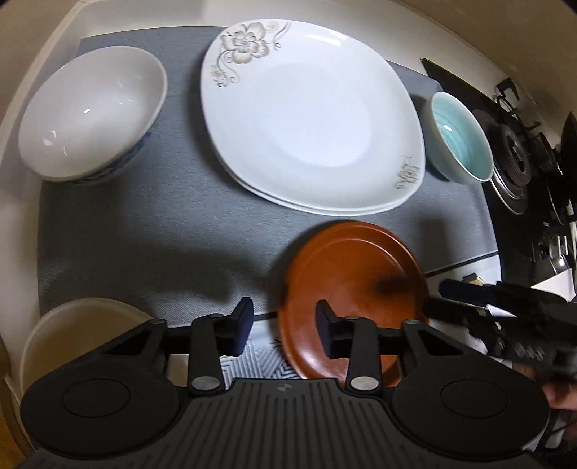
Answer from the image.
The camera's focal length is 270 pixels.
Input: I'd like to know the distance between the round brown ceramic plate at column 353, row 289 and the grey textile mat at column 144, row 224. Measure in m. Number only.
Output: 0.167
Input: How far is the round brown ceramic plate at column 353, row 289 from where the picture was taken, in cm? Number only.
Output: 20.9
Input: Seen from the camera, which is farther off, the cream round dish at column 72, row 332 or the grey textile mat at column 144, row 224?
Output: grey textile mat
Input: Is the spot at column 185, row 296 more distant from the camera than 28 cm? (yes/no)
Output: No.
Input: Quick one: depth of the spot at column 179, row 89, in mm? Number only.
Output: 197
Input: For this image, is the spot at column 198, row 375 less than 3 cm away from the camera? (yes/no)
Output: No.
